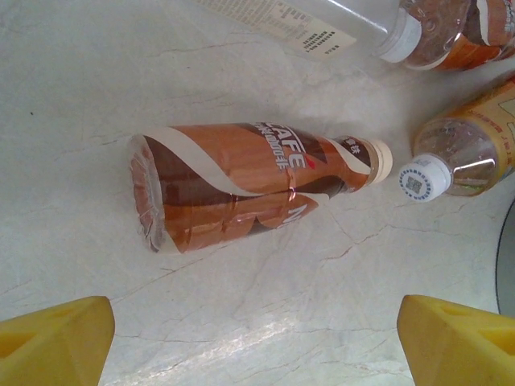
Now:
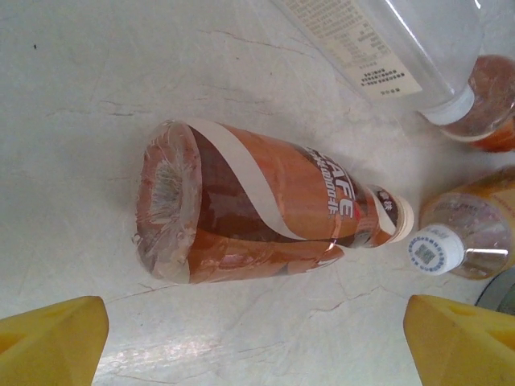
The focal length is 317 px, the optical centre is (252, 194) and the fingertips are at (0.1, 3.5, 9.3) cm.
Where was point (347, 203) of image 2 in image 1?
[296, 156]
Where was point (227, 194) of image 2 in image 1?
[182, 177]
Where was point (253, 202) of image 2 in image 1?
[204, 177]
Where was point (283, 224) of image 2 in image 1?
[236, 187]
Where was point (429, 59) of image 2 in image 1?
[350, 11]
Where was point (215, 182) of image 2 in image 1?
[169, 173]
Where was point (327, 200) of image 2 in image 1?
[274, 159]
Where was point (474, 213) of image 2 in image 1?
[453, 134]
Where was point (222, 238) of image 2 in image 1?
[185, 209]
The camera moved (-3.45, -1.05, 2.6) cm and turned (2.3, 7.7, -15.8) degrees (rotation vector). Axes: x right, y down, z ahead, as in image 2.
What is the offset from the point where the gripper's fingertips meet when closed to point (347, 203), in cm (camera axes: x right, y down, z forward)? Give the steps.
Match in image 1: (296, 156)
Lens distortion: small
Corrected for the turn = (296, 156) rotated by (-2.3, -7.7, 15.8) degrees = (260, 176)
Disparity in x = 260 - 347 = -87 px
Pixels from centre = 260 - 252 = 8 px
Depth = (focal length · move right - pixels from centre · move ahead) / disparity = (317 · (-3.45) - 8 · 2.6) / (-87) = (-1093.65 - 20.8) / (-87) = -1114.45 / (-87) = 12.8 cm
Right of the camera = (x - centre x) · depth / focal length = (347 - 252) · 12.8 / 317 = 3.8 cm
Down from the camera = (y - centre y) · depth / focal length = (203 - 194) · 12.8 / 317 = 0.4 cm
From the fingertips = (right, down, depth) - fingertips = (3.8, 0.4, 12.8) - (0.1, 3.5, 9.3) = (3.7, -3.1, 3.5) cm
Would closing now pinch that exact spot? no
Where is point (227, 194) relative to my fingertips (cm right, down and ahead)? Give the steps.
Match in image 1: (182, 177)
Lens distortion: small
Corrected for the turn = (182, 177) rotated by (-2.3, -7.7, 15.8) degrees = (142, 164)
Disparity in x = 142 - 227 = -85 px
Pixels from centre = 142 - 252 = -110 px
Depth = (focal length · move right - pixels from centre · move ahead) / disparity = (317 · (-3.45) - (-110) · 2.6) / (-85) = (-1093.65 - (-286)) / (-85) = -807.65 / (-85) = 9.5 cm
Right of the camera = (x - centre x) · depth / focal length = (227 - 252) · 9.5 / 317 = -0.7 cm
Down from the camera = (y - centre y) · depth / focal length = (194 - 194) · 9.5 / 317 = 0.0 cm
From the fingertips = (right, down, depth) - fingertips = (-0.7, 0.0, 9.5) - (0.1, 3.5, 9.3) = (-0.8, -3.5, 0.2) cm
Would closing now pinch that exact spot? no
